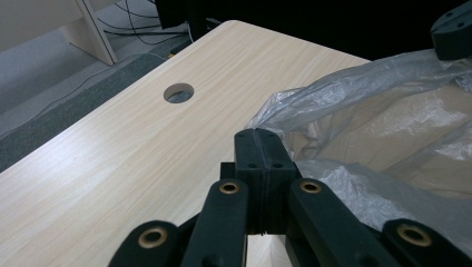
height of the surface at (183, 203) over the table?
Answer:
Approx. 0.0 inches
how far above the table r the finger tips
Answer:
Approx. 6.5 inches
